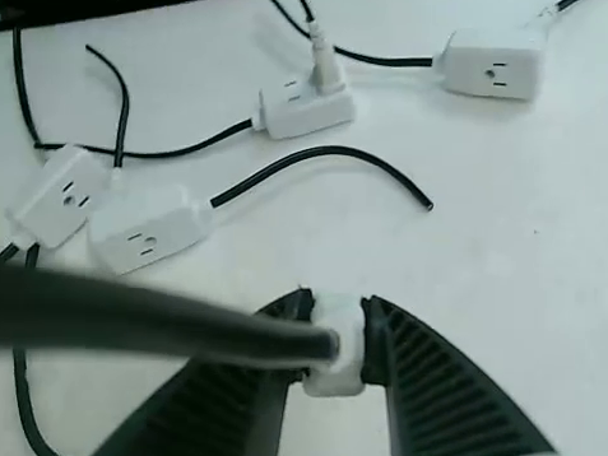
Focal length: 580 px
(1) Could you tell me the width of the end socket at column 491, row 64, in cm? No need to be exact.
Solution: Around 3 cm across.
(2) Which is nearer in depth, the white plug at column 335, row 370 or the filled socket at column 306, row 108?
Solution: Closer: the white plug
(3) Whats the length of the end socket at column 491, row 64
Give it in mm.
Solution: Best guess, 47 mm.
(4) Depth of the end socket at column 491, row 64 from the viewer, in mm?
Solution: About 269 mm from the camera.
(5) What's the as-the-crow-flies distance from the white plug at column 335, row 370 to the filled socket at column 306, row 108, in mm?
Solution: About 187 mm, straight-line.
